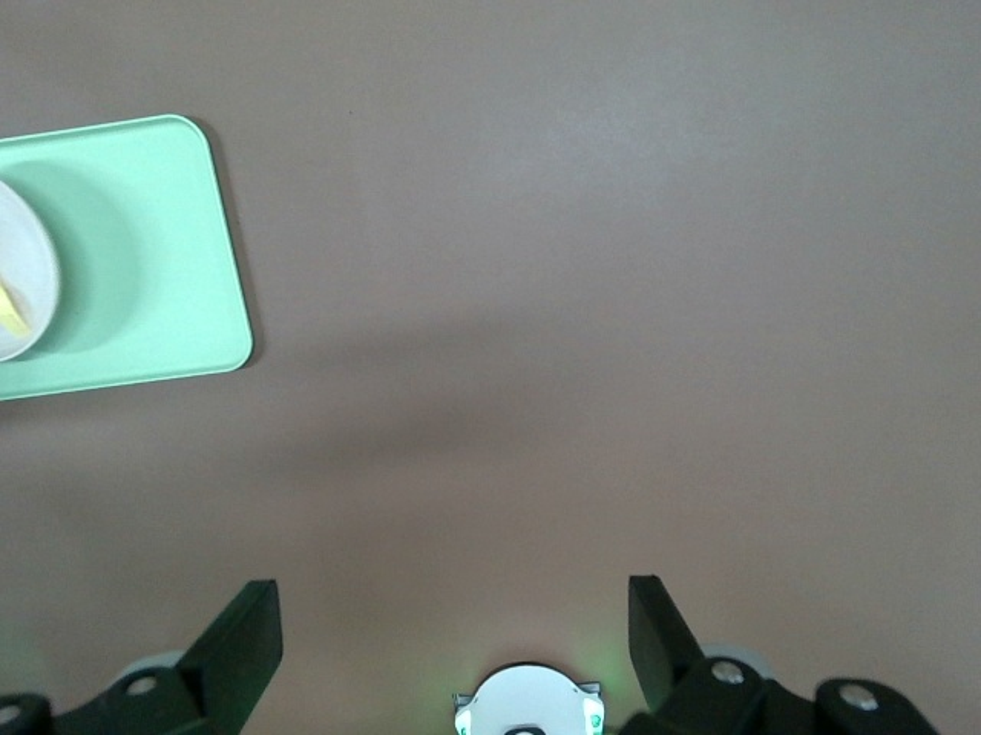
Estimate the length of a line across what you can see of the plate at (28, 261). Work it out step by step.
True span: about 14.8 cm
Edges: (29, 207), (29, 348)
Span in pixels = 348 - 207 = 141 px
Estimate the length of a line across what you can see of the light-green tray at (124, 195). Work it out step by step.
True span: about 27.1 cm
Edges: (94, 126), (128, 384)
Span in pixels = sqrt((128 - 94)^2 + (384 - 126)^2) = 260 px
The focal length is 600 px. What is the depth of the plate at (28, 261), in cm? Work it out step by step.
Distance = focal length * true span / span in pixels = 600 * 14.8 / 141 = 63.0 cm
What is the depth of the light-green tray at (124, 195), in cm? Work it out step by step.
Distance = focal length * true span / span in pixels = 600 * 27.1 / 260 = 62.5 cm
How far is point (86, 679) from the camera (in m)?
0.761
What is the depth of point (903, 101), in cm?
56.5
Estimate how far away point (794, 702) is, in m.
0.103
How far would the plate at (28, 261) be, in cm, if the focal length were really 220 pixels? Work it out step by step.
Distance = focal length * true span / span in pixels = 220 * 14.8 / 141 = 23.1 cm
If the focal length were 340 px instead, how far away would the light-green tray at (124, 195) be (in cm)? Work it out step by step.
Distance = focal length * true span / span in pixels = 340 * 27.1 / 260 = 35.4 cm
